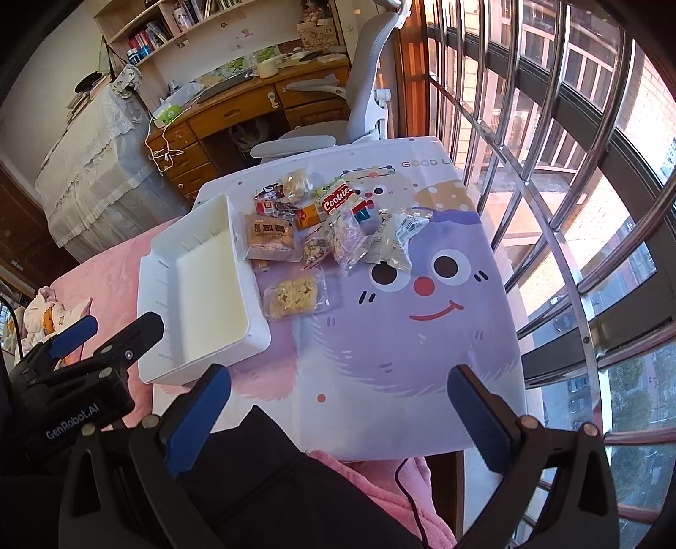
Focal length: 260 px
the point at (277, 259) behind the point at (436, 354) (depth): 9.6 centimeters
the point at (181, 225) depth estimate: 47.1 centimeters
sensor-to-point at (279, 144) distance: 60.9 centimeters
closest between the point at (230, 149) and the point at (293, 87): the point at (293, 87)
